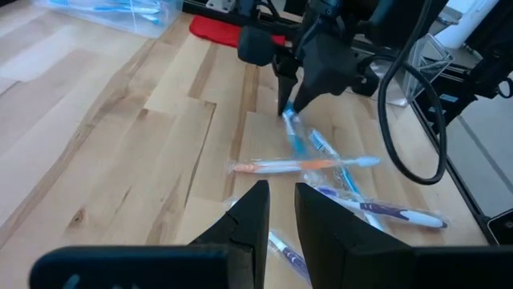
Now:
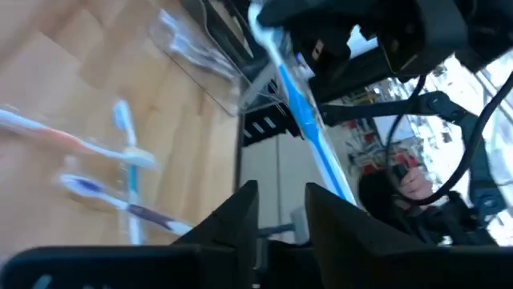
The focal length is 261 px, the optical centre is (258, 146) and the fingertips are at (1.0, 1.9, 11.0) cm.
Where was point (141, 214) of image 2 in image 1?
[374, 210]
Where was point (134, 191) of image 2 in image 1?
[357, 191]
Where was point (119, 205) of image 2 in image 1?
[352, 205]
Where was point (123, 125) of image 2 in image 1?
[322, 147]
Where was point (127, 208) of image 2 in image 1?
[360, 206]
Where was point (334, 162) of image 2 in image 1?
out of view
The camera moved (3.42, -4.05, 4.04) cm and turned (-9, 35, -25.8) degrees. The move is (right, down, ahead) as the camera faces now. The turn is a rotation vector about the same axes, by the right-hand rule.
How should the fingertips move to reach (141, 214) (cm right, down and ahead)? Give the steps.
In image 1: (374, 210)
Lens distortion: small
Without the rotation = (374, 210) rotated by (9, -35, 25.8) degrees = (184, 172)
Disparity in x = 184 − 141 = 43 px
Pixels from centre = 184 − 258 = -74 px
Depth = (focal length × move right − pixels from centre × move ahead) ÷ disparity = (261 × 3.42 − (-74) × 4.04) ÷ 43 = (892.62 − (-298.96)) ÷ 43 = 1191.58 ÷ 43 = 27.7 cm
Right of the camera ≈ -12.6 cm
Down from the camera ≈ 7.3 cm
Offset = (right, down, depth) − fingertips = (-12.6, 7.3, 27.7) − (1.0, 1.9, 11.0) = (-13.6, 5.4, 16.7) cm
If I closed now, would that point be between the fingertips? no
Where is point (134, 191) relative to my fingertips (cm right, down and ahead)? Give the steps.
In image 1: (357, 191)
Lens distortion: too large to triangulate
Depth ≈ 27.7 cm
Right of the camera = (x − centre x) × depth ÷ focal length = (134 − 258) × 27.7 ÷ 261 = -13.2 cm
Down from the camera = (y − centre y) × depth ÷ focal length = (191 − 146) × 27.7 ÷ 261 = 4.8 cm
Offset = (right, down, depth) − fingertips = (-13.2, 4.8, 27.7) − (1.0, 1.9, 11.0) = (-14.2, 2.9, 16.7) cm
If I closed now, would that point be between the fingertips? no
